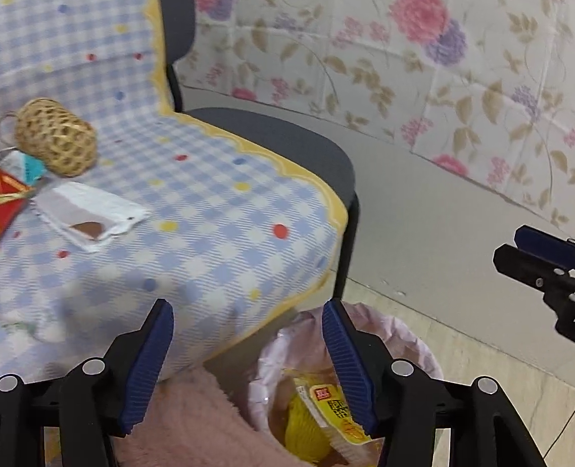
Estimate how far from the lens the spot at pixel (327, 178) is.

34.4 cm

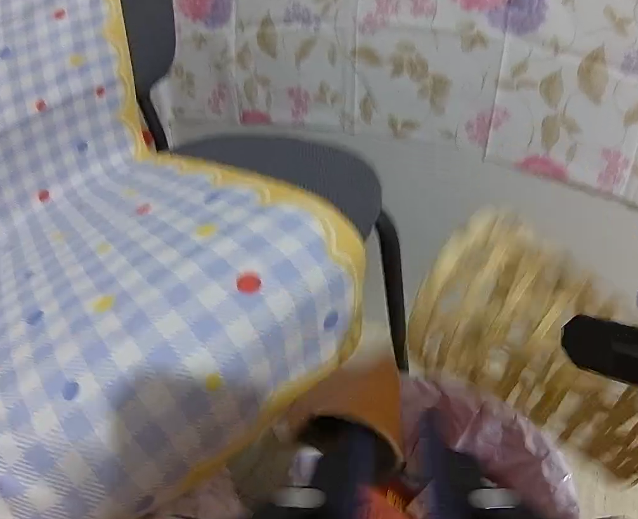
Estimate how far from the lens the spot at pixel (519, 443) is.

32.2 cm

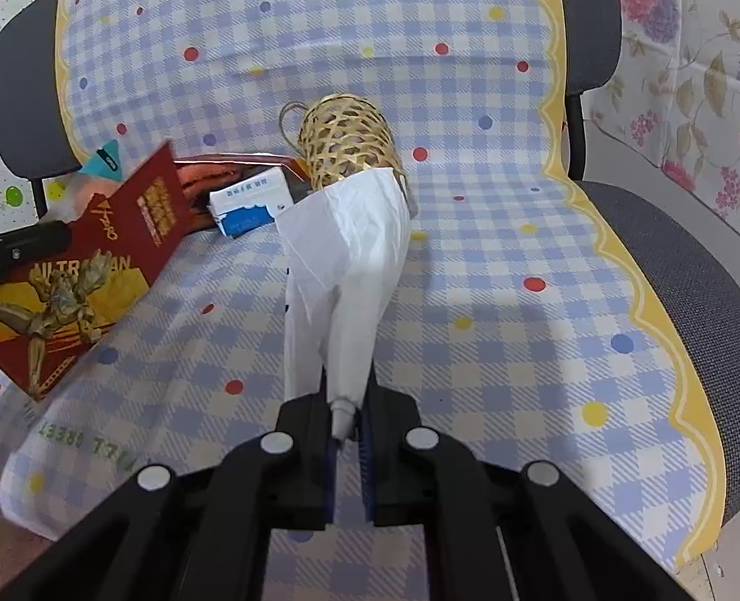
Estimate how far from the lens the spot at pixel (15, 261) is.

13.8 cm

